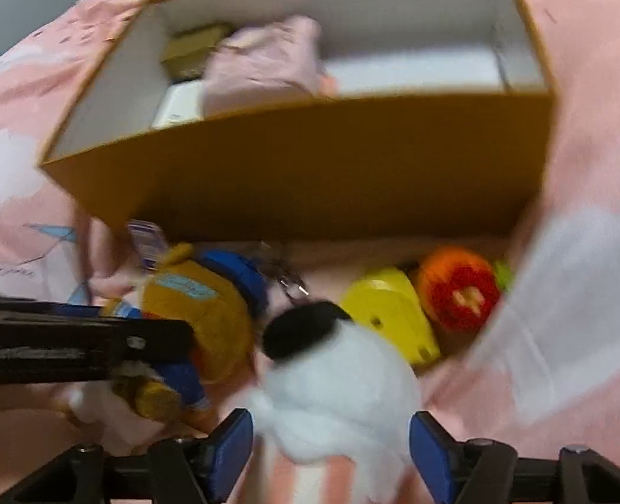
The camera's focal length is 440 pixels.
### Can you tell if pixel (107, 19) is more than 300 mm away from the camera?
yes

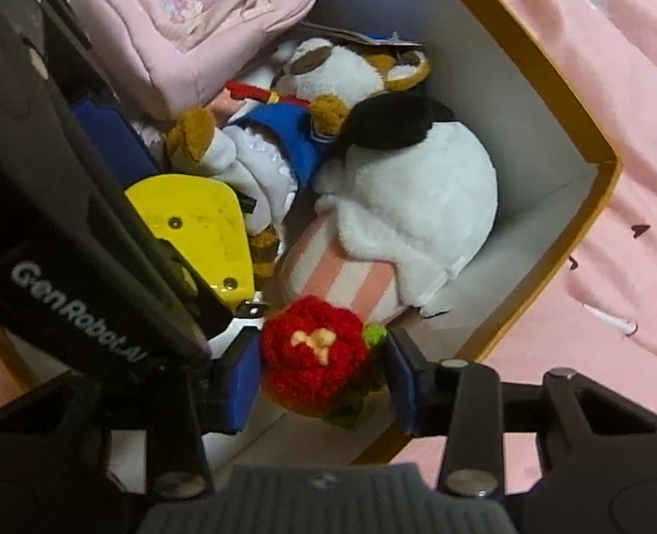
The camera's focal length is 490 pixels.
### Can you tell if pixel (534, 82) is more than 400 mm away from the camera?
no

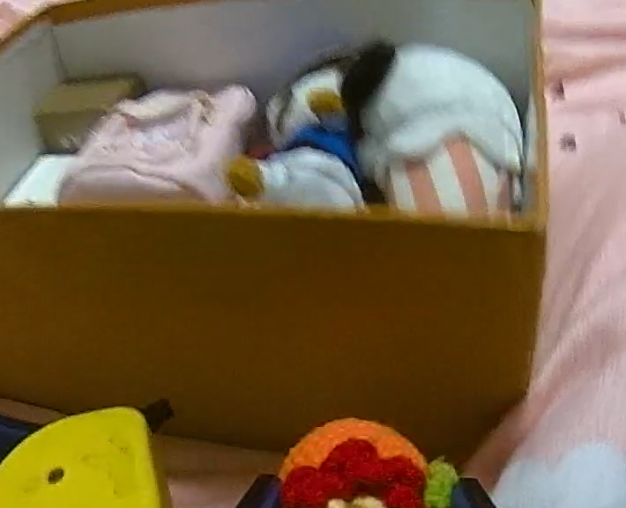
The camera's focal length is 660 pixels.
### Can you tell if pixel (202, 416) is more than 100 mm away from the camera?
yes

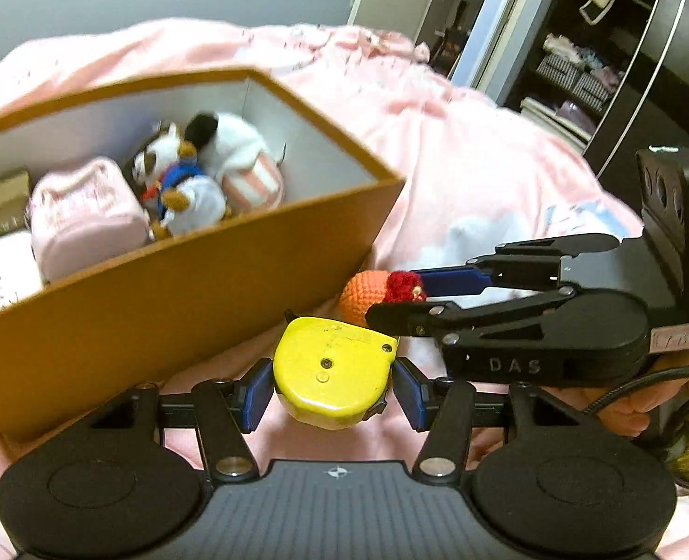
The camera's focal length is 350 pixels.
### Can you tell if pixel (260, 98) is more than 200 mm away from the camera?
yes

